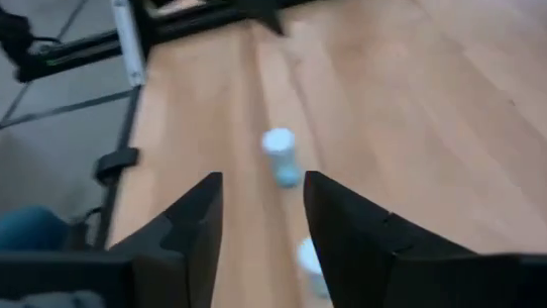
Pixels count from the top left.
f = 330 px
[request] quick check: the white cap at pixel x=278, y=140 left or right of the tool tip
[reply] Right.
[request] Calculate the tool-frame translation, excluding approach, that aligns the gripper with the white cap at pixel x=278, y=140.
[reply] 2.9 centimetres right, 5.4 centimetres down.
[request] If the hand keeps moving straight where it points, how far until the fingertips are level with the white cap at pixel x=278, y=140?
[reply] ~16.5 centimetres.
